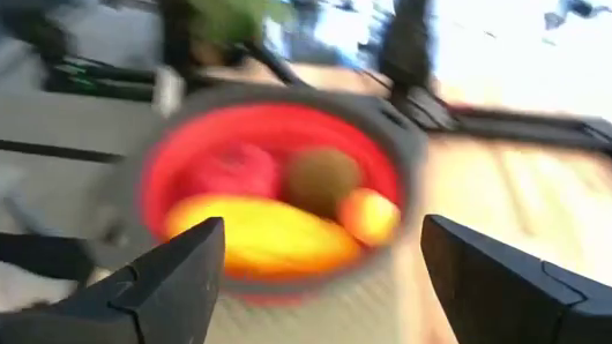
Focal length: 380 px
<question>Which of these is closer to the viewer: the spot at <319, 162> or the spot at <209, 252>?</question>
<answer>The spot at <209, 252>.</answer>
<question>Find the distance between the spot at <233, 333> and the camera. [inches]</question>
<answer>10.0 inches.</answer>
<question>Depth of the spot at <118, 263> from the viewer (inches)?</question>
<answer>7.7 inches.</answer>
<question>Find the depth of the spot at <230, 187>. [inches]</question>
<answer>9.9 inches.</answer>
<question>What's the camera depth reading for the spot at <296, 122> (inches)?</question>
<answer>13.2 inches.</answer>
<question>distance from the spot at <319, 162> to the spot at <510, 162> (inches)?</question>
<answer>18.5 inches.</answer>
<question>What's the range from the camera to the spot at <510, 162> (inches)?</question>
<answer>24.1 inches.</answer>
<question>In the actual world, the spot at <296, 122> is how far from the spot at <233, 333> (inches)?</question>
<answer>7.0 inches.</answer>
